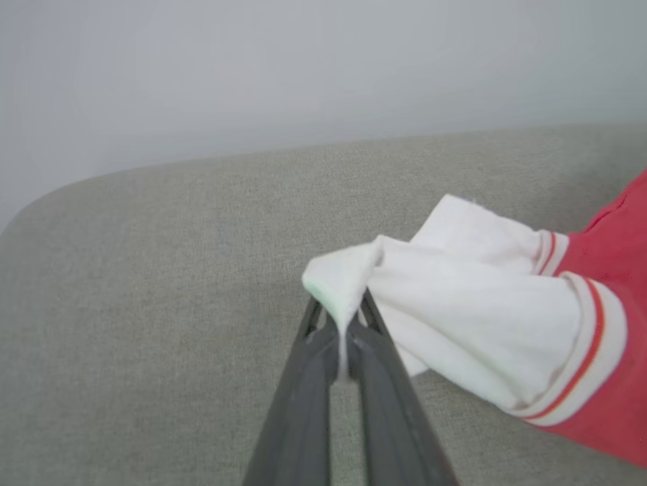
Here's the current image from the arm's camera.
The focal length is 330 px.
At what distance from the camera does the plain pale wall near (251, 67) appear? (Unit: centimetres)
36.9 centimetres.
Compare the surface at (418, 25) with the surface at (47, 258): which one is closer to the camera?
The surface at (47, 258).
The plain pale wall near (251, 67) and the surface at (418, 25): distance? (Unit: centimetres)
19.1 centimetres.
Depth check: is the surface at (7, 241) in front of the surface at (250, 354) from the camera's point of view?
Nope.
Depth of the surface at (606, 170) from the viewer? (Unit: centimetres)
27.5 centimetres.
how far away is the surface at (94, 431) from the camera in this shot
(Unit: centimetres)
20.1 centimetres.
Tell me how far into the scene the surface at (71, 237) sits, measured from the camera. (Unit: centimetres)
30.4 centimetres.
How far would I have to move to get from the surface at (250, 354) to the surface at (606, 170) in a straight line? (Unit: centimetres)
33.6 centimetres.
